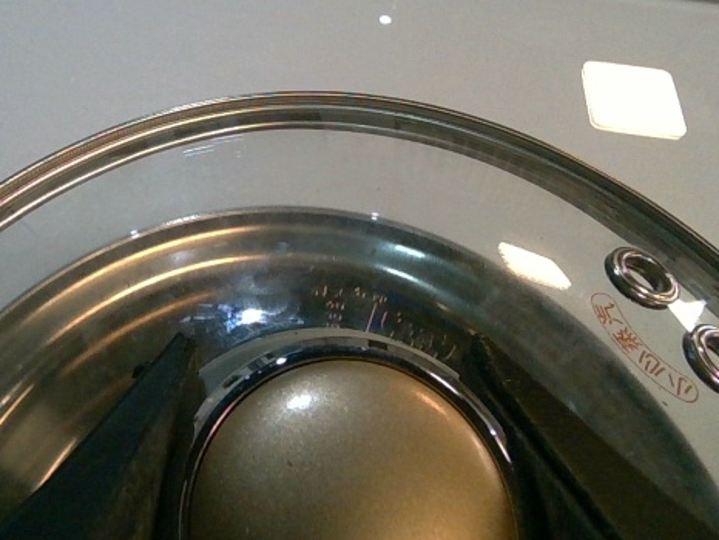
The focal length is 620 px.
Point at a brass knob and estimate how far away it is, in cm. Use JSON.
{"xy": [352, 477], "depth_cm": 7.8}
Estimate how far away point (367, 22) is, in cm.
50.1
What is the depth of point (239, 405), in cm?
8.1
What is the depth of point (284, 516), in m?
0.075
